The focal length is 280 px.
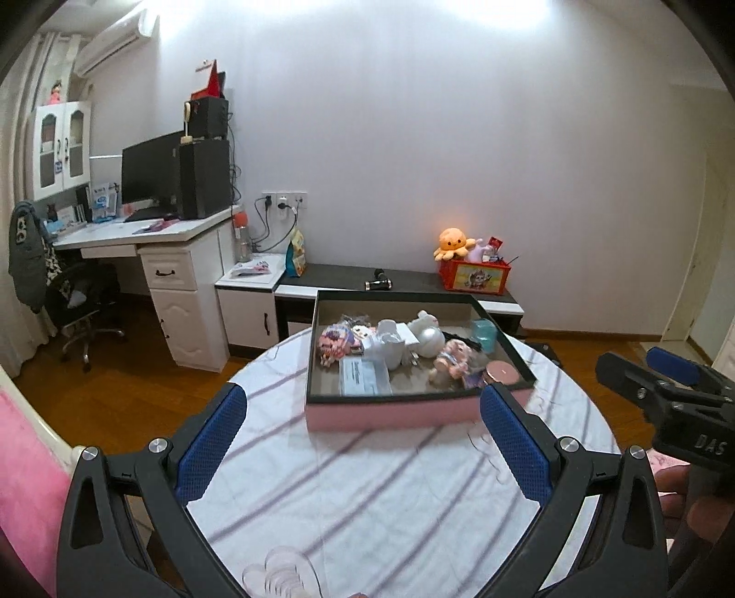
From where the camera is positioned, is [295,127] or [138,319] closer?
[295,127]

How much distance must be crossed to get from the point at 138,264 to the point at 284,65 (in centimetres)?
166.1

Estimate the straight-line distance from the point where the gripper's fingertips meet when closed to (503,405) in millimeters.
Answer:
67

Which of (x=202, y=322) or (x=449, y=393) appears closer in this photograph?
(x=449, y=393)

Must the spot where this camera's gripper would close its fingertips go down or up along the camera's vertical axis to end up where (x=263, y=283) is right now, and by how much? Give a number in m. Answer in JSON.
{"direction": "up", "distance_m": 0.122}

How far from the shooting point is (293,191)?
4.483 feet

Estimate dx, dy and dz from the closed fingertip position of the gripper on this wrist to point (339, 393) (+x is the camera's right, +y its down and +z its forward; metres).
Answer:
(-0.024, 0.070, 0.188)

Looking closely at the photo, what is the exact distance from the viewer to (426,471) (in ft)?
0.833

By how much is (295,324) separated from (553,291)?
1.602 metres

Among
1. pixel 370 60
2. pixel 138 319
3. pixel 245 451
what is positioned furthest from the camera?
pixel 138 319

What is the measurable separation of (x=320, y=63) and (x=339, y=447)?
1.546 meters

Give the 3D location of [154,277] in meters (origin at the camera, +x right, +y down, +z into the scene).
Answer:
(-0.913, -0.112, 1.012)

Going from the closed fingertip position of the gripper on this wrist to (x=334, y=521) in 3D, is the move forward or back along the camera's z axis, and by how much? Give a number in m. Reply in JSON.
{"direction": "forward", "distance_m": 0.070}

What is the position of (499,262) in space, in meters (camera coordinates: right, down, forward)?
(0.719, -0.205, 1.334)

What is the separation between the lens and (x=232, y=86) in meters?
1.072

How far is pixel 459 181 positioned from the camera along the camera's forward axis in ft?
4.258

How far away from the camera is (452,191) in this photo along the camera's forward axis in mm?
1326

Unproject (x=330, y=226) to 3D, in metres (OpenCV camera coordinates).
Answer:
(-0.156, -0.399, 1.452)

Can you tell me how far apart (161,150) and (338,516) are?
5.600 feet

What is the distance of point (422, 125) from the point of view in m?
1.175

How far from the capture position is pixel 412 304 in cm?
49.4

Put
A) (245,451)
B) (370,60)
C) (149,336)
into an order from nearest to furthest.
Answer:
(245,451), (370,60), (149,336)

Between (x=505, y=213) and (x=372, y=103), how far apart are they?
90.3cm

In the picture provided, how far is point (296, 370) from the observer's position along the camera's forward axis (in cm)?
38.0

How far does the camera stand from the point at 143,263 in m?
0.980

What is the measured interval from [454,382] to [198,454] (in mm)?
357

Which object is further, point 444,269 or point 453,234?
point 444,269
